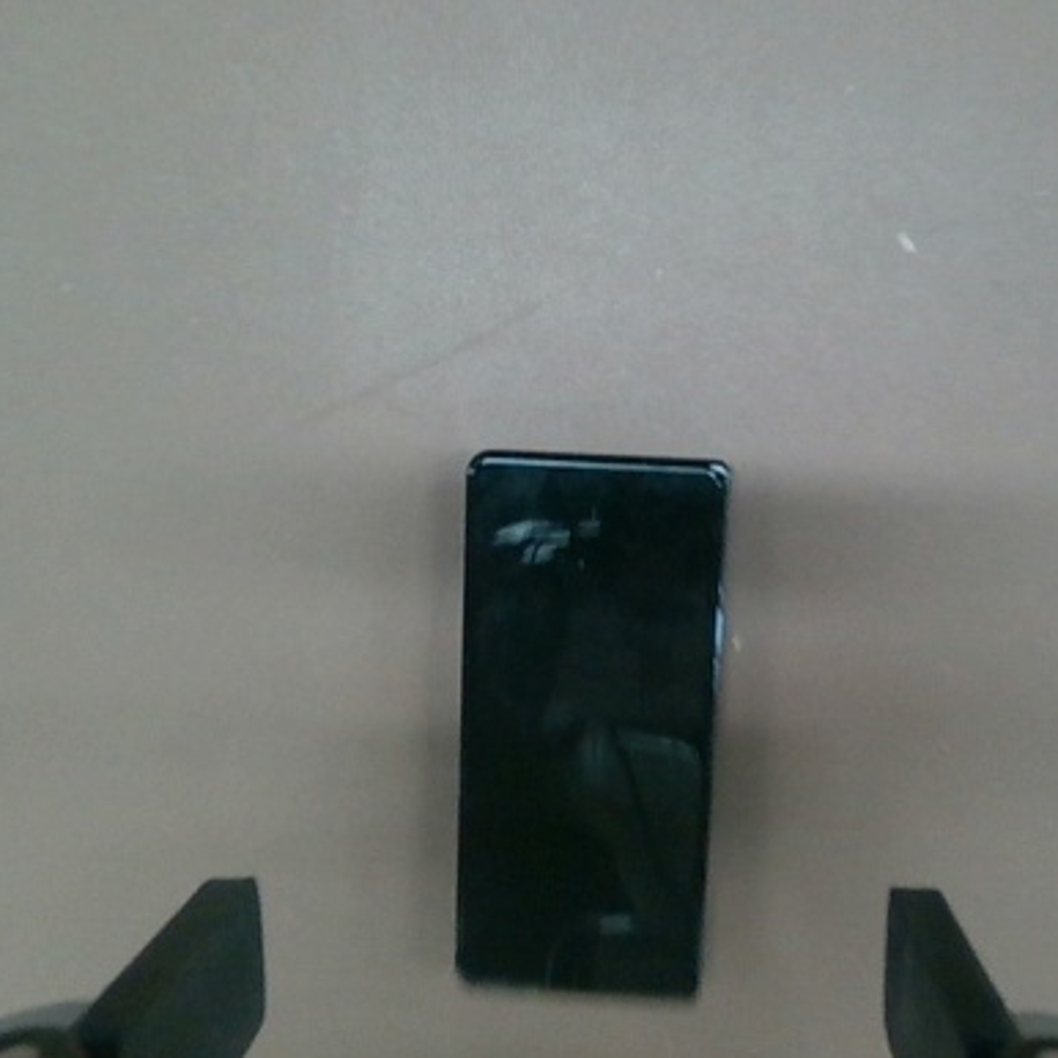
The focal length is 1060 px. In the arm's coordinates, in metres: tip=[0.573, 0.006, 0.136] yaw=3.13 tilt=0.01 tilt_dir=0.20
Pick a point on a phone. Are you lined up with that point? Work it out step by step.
Phone: pixel (596, 615)
Going straight down, the gripper lands at: (613, 689)
Error right in the image ~ -0.004 m
Error up in the image ~ 0.021 m
Image right, in the arm's axes = (cos(yaw), sin(yaw)) = (cos(3.13), sin(3.13)) = (-1.000, 0.012)
Image up, in the arm's axes = (-sin(yaw), cos(yaw)) = (-0.012, -1.000)
Move = error right * image right + error up * image up = -0.004 * (-1.000, 0.012) + 0.021 * (-0.012, -1.000) = (0.004, -0.021) m
Target = tip + move = (0.573, 0.006) + (0.004, -0.021) = (0.577, -0.015) m
Length of the move = sqrt(0.004**2 + (-0.021)**2) = 0.021 m
Lined up (within 0.02 m)? 0.021 >= 0.02, so no
